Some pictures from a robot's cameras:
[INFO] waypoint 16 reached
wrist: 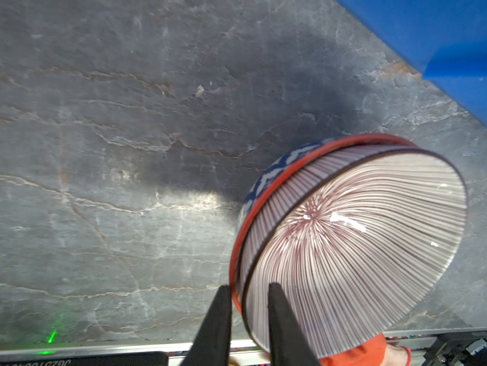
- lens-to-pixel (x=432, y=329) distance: 30 centimeters.
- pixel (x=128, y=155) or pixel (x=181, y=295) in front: Pixel (x=128, y=155).
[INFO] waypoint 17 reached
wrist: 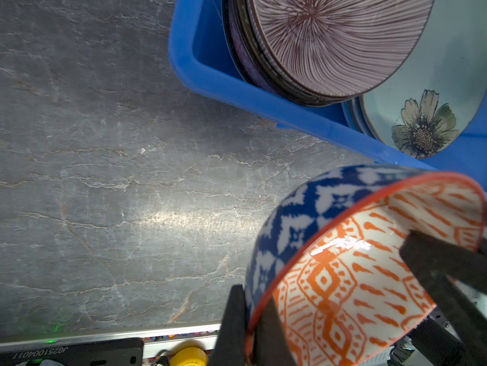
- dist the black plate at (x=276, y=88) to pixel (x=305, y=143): 13 centimeters.
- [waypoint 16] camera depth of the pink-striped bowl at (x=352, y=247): 14 centimeters.
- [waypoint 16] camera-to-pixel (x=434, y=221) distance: 10 centimeters.
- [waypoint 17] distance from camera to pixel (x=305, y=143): 25 centimeters.
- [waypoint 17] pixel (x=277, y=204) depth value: 26 centimeters.
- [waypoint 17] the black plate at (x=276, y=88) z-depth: 13 centimeters.
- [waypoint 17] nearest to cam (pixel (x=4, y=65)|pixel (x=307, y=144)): Pixel (x=4, y=65).
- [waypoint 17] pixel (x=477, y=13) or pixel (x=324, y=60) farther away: Pixel (x=477, y=13).
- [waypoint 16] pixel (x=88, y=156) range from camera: 11 centimeters.
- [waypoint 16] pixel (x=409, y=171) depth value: 9 centimeters.
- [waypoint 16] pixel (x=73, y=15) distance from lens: 9 centimeters.
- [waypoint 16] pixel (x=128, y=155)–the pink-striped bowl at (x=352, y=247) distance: 15 centimeters.
